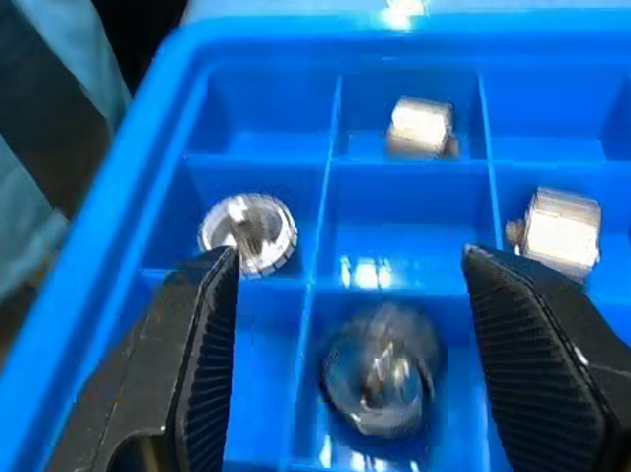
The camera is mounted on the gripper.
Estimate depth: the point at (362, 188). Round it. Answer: 7 inches
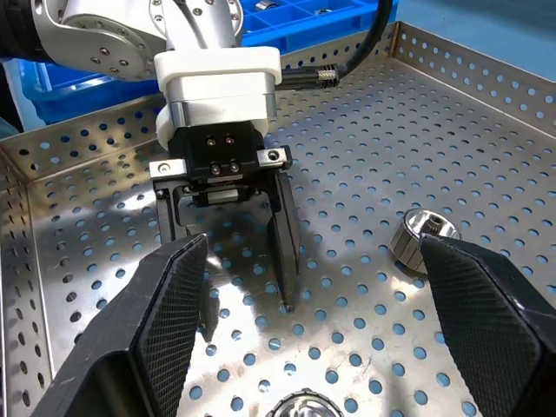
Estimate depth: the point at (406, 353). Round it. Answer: 7 inches
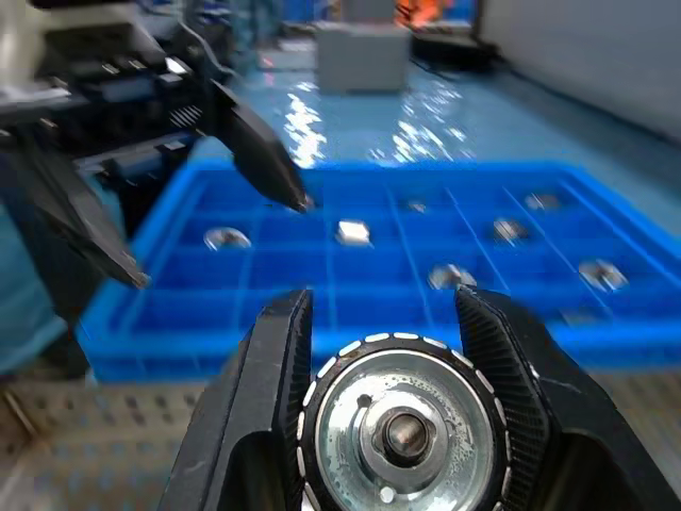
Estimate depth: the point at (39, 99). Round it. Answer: 6 inches
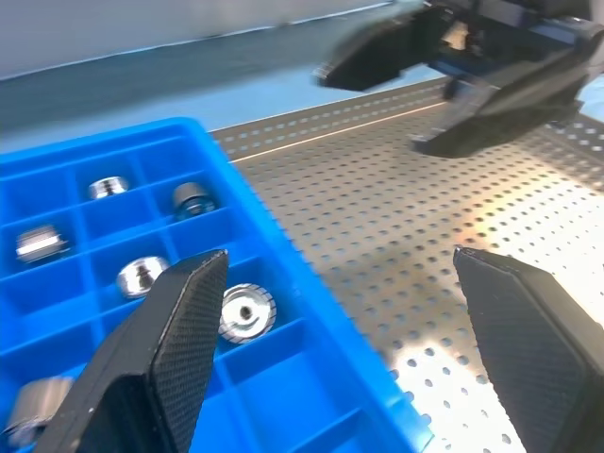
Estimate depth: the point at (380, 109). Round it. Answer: 18 inches
